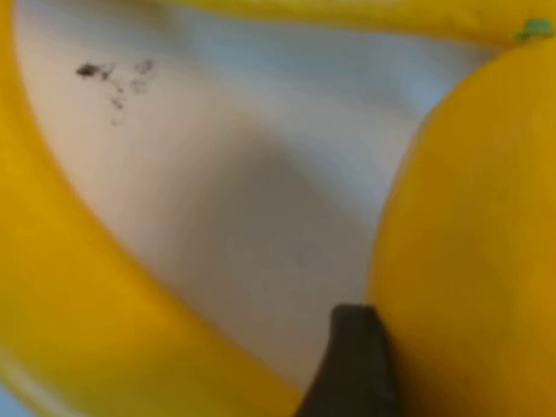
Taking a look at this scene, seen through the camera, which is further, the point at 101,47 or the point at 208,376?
the point at 101,47

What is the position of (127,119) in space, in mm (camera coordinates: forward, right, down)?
(165, -34, -20)

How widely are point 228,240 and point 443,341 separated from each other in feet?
0.270

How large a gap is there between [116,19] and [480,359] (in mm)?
114

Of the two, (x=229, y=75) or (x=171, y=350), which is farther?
(x=229, y=75)

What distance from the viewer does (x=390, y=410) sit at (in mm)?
79

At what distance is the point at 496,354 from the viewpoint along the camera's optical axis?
85 mm

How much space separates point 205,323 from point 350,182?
0.046m

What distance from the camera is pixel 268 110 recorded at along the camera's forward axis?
16.2 cm

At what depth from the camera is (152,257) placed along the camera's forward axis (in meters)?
0.167

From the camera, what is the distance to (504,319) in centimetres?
8.4

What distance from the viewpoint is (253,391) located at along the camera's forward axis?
141 millimetres

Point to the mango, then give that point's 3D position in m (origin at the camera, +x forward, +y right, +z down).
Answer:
(538, 263), at (0.083, 0.030, 0.006)

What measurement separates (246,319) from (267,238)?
2.0 centimetres

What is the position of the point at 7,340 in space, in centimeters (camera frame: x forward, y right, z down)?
(13.5, -4.9, 2.4)

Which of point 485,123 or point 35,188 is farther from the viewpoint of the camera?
point 35,188

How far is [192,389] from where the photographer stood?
0.447ft

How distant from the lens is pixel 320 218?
16.4 cm
